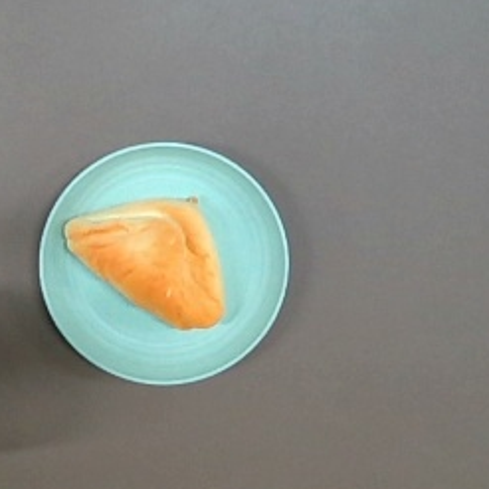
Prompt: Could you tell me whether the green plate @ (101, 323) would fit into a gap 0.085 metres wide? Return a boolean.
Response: False

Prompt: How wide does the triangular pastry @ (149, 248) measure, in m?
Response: I'd estimate 0.093 metres.

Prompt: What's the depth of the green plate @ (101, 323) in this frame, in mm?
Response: Roughly 642 millimetres from the viewpoint.

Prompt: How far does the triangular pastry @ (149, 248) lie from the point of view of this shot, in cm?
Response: Estimated at 58.8 centimetres.

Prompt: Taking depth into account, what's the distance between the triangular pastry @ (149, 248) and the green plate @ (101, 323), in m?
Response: That's roughly 0.093 metres.

